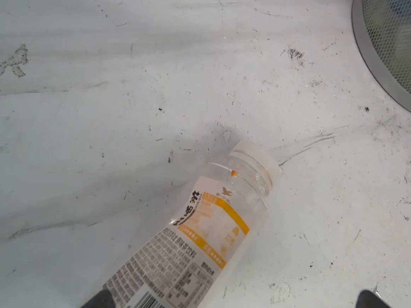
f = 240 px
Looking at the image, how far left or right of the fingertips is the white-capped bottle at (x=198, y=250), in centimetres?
Left: 2.0 centimetres.
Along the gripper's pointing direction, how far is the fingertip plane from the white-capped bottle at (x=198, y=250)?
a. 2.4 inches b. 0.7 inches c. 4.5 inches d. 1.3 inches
d
